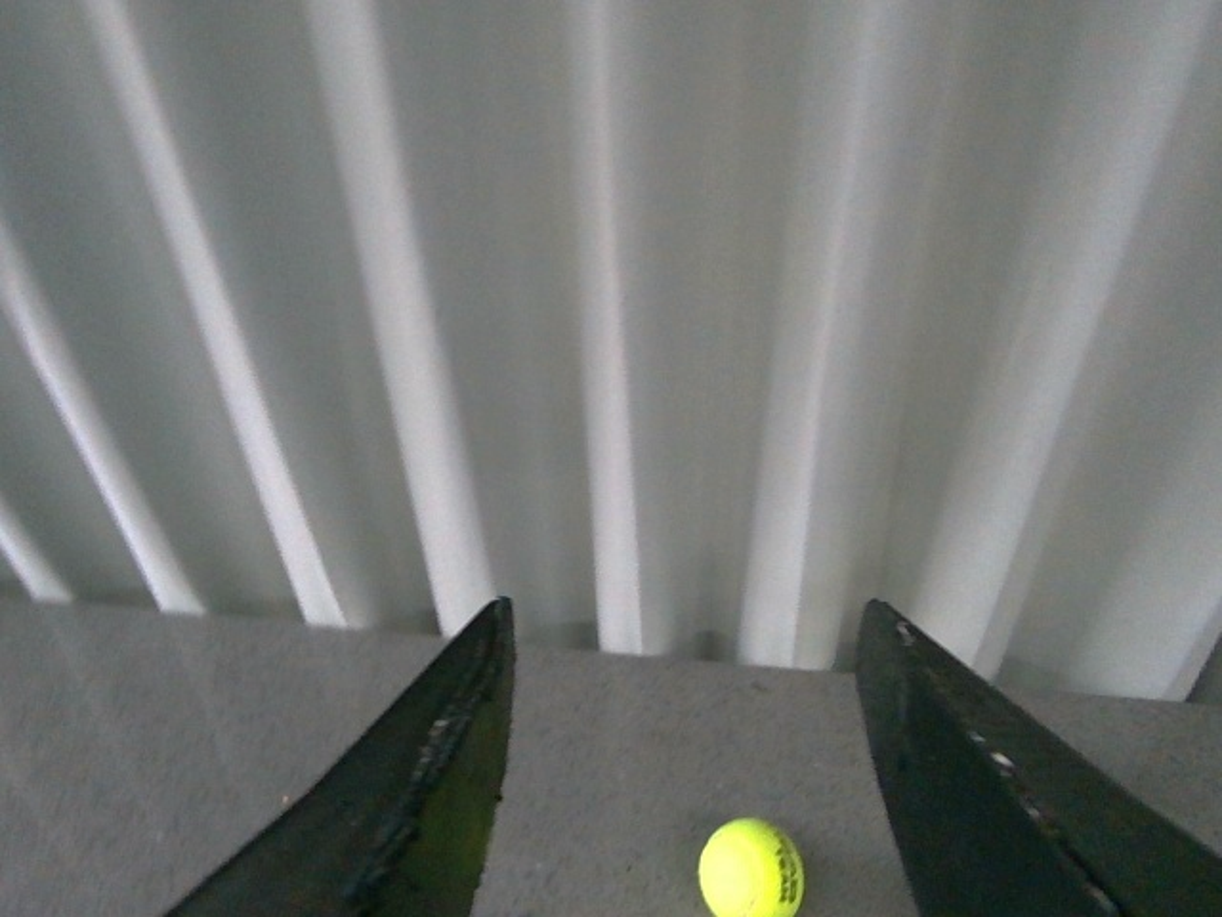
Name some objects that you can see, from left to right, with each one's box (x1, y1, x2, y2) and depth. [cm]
white curtain: [0, 0, 1222, 699]; 51.6 cm
yellow tennis ball: [699, 818, 804, 917]; 44.8 cm

